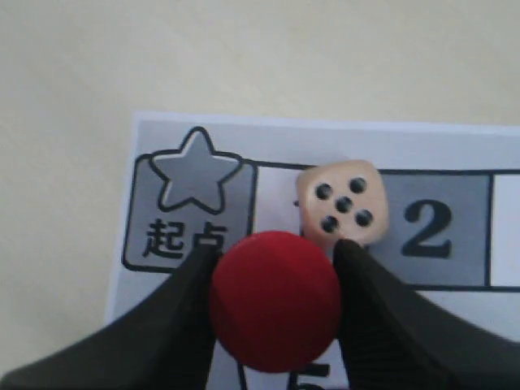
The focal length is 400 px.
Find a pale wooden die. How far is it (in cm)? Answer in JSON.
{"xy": [326, 187], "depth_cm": 13.7}
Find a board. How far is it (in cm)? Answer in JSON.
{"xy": [212, 179], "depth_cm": 17.1}
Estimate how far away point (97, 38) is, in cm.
18.4
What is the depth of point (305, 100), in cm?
17.2
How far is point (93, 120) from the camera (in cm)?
17.9
